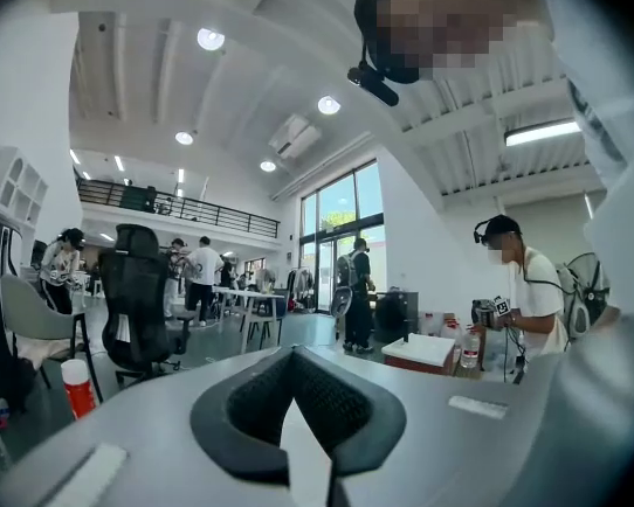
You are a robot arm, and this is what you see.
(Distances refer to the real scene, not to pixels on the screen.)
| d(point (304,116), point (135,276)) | 17 feet |
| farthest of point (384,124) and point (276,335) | point (276,335) |
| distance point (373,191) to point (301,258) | 11 feet |
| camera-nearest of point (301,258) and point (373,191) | point (373,191) |
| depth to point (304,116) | 14 feet |
